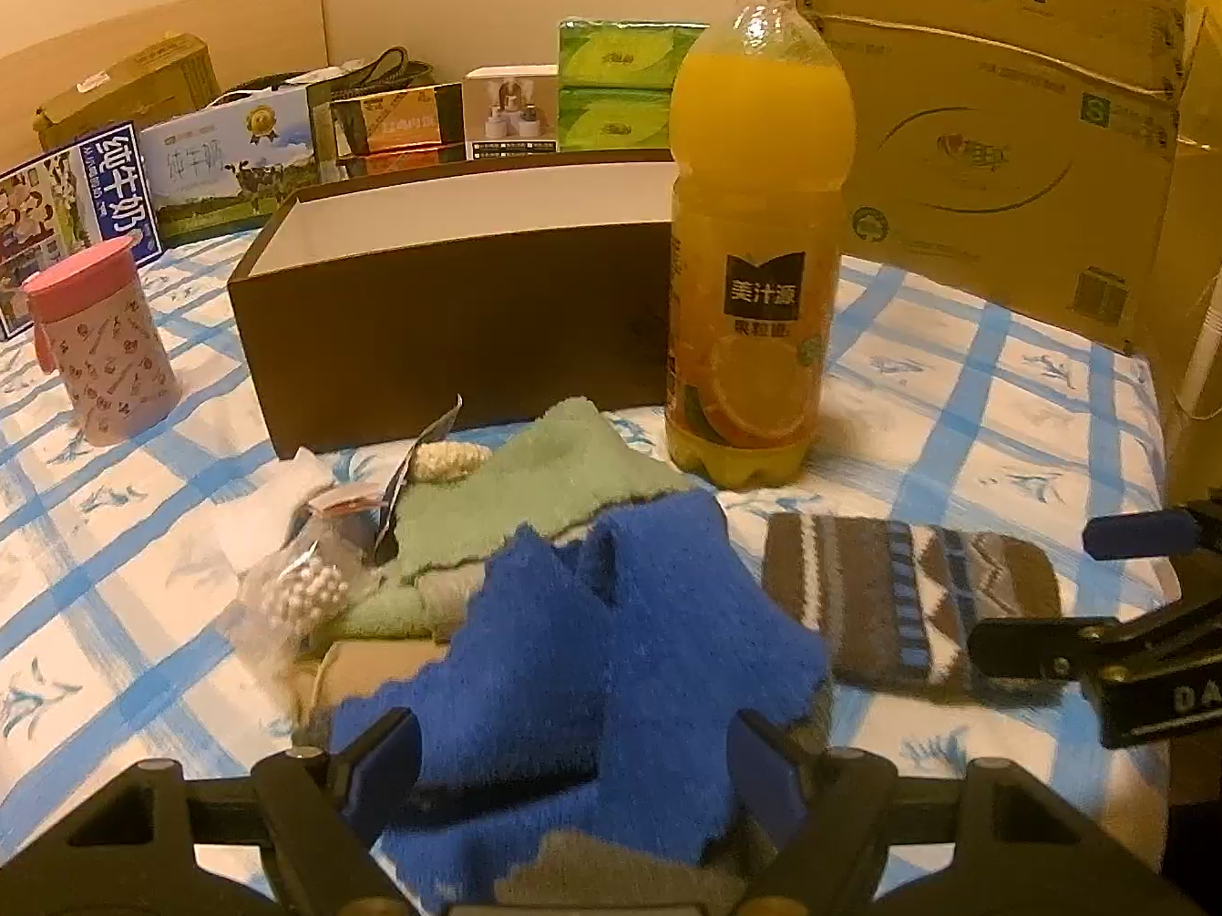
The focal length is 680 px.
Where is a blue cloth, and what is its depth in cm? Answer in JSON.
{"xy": [585, 695], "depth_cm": 18.8}
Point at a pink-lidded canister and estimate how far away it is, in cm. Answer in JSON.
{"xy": [89, 309], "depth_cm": 35.4}
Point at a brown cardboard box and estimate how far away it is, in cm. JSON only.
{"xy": [165, 78], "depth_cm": 102.5}
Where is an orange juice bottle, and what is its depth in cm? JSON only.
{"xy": [763, 132], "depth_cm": 23.8}
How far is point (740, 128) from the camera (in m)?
0.240
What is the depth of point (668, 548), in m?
0.200
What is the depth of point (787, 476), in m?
0.359
